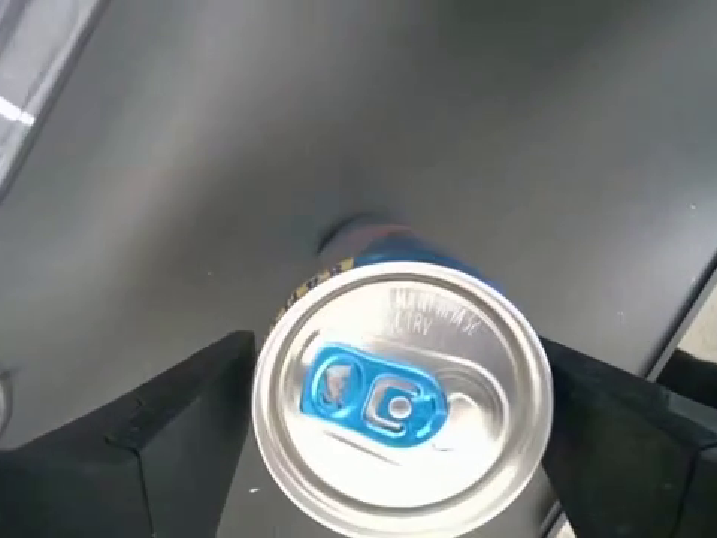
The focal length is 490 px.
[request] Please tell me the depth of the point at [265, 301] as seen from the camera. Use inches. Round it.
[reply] 8 inches
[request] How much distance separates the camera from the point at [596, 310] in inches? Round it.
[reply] 10 inches
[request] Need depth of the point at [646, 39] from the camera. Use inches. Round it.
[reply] 9 inches
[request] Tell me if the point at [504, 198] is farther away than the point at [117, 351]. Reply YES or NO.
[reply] YES
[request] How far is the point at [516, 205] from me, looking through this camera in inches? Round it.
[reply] 9 inches
